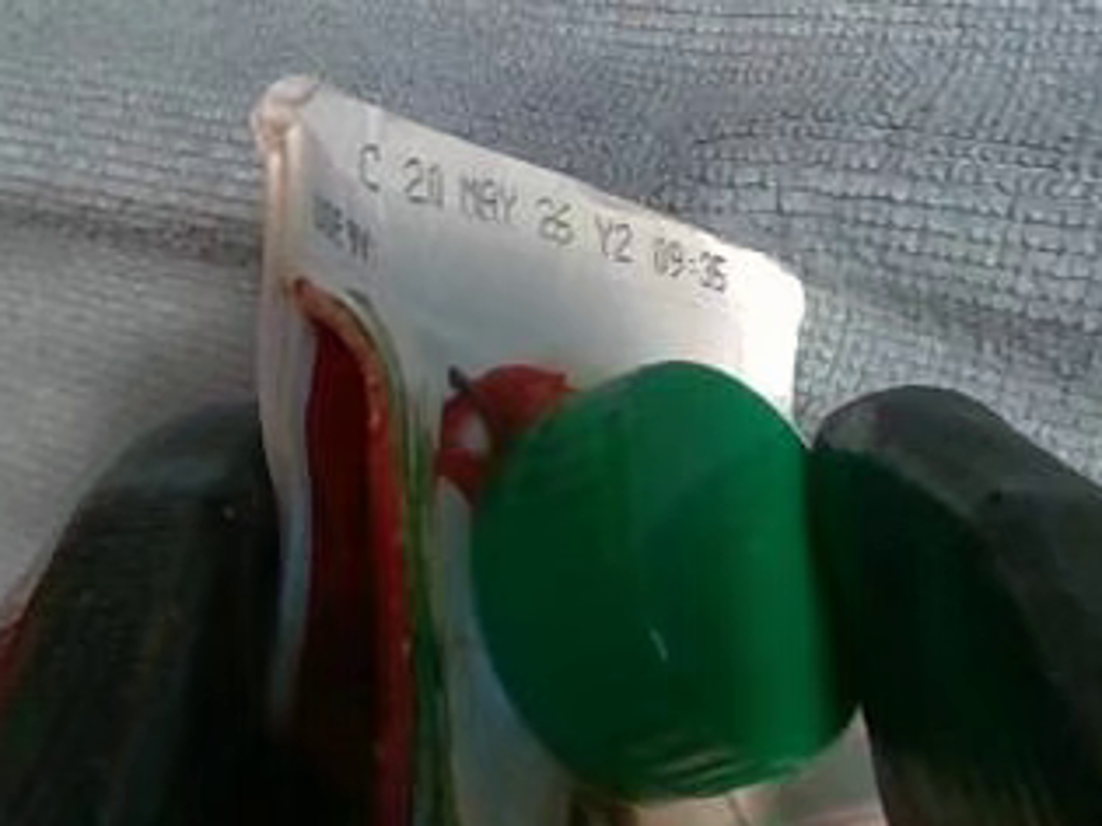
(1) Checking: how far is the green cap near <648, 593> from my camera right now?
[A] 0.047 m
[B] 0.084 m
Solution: [B] 0.084 m
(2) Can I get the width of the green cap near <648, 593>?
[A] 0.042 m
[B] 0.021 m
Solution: [B] 0.021 m
